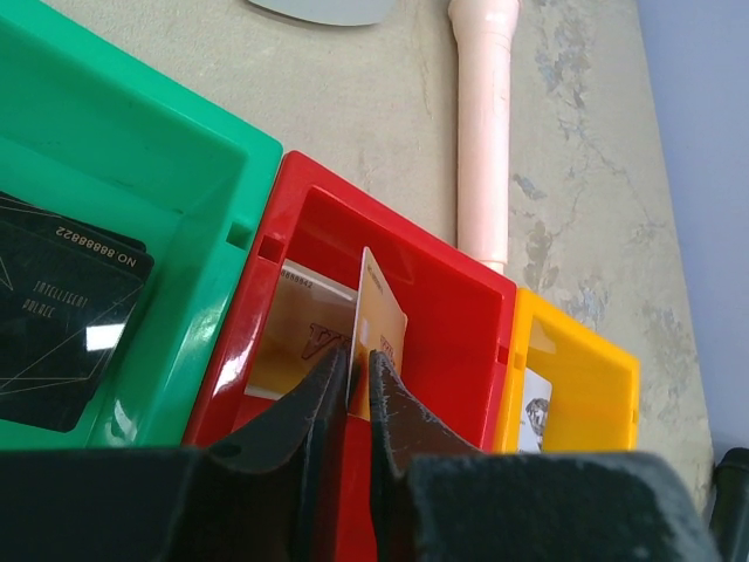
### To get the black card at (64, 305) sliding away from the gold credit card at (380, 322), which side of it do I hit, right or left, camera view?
Right

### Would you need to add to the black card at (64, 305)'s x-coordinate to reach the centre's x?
Yes

